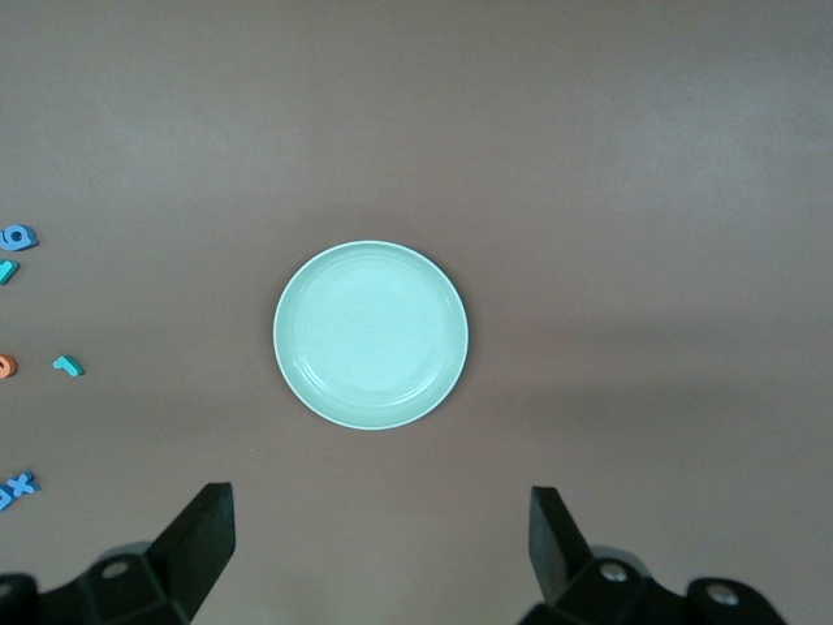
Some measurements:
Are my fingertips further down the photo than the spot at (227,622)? No.
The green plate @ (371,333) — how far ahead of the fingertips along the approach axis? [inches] 14.6 inches.
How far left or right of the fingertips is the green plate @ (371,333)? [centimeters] Left 3.7 centimeters.
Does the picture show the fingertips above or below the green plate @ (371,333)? Below.
